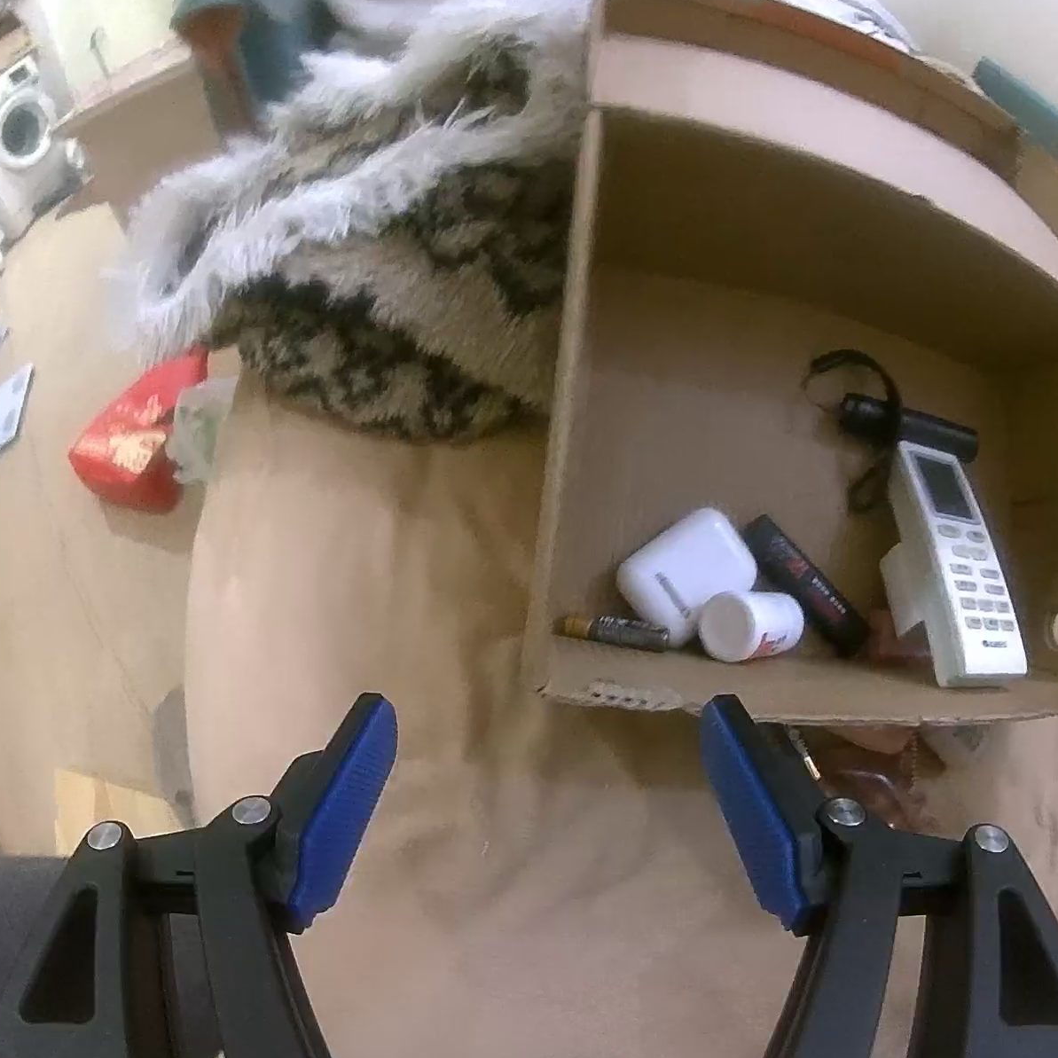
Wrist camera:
Sliding the red pack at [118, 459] away from the white bottle at [739, 627]? Push it left or right, as the camera sees it?
left
If I drag the white bottle at [739, 627] straight toward the red pack, which way does it move in the image, left or right?
left
